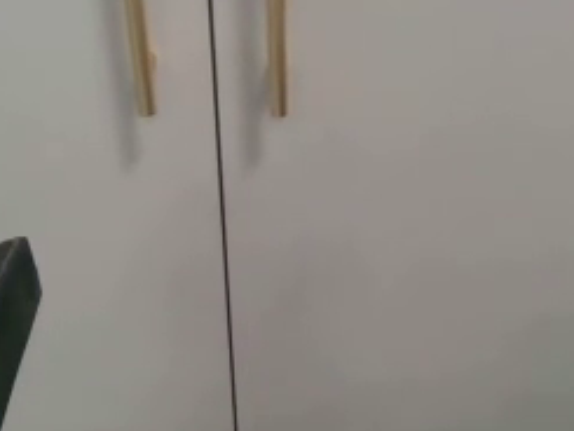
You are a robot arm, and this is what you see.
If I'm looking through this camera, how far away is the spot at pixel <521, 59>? That's 48.3 cm.
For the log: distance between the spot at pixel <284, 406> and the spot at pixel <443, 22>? Just about 32.3 cm.
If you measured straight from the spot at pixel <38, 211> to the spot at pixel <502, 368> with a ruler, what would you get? Roughly 37.3 cm.
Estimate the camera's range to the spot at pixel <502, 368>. Roughly 59.6 cm from the viewpoint.
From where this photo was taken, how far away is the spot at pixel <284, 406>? Looks like 61.4 cm.
